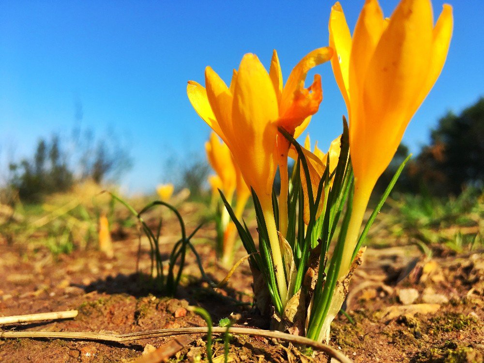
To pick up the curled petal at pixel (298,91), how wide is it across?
1.1 centimeters
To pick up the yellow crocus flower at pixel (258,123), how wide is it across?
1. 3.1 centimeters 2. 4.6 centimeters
1
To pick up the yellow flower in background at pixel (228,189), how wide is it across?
2.2 centimeters
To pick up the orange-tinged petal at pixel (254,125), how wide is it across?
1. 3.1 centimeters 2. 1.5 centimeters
2
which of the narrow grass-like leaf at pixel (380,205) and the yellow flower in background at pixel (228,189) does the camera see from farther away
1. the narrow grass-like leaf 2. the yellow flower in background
2
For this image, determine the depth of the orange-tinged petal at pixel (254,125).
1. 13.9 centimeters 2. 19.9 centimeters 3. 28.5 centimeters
1
